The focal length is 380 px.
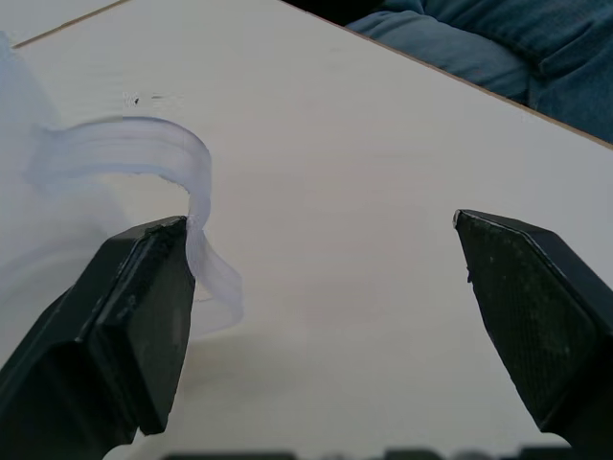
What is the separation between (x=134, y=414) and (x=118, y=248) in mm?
30

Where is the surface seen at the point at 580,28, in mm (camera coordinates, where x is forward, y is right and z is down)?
(413, 306, -222)

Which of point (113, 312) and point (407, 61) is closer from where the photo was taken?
point (113, 312)

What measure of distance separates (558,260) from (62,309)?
0.083 metres

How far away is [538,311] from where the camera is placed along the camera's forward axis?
6.7 cm

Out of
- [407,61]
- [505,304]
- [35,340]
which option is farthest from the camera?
[407,61]

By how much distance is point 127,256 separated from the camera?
0.067m

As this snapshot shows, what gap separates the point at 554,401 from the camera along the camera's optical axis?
64mm

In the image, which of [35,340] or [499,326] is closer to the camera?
[35,340]

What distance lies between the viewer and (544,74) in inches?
17.31

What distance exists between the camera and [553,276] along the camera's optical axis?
63 mm

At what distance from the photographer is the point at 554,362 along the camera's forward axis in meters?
0.064

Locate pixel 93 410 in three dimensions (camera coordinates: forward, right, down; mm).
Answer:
(60, -34, 29)

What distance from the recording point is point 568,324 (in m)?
0.060

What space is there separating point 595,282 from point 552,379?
18 millimetres

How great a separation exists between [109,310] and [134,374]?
1.2 centimetres

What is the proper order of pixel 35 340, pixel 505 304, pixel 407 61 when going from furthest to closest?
pixel 407 61
pixel 505 304
pixel 35 340

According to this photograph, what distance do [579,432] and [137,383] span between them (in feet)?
0.239

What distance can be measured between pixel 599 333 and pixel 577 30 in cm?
50.3

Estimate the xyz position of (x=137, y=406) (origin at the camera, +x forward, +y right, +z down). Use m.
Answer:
(0.065, -0.029, 0.031)

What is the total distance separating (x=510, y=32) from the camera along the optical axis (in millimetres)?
463

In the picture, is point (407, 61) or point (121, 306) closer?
point (121, 306)

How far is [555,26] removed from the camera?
0.432 meters
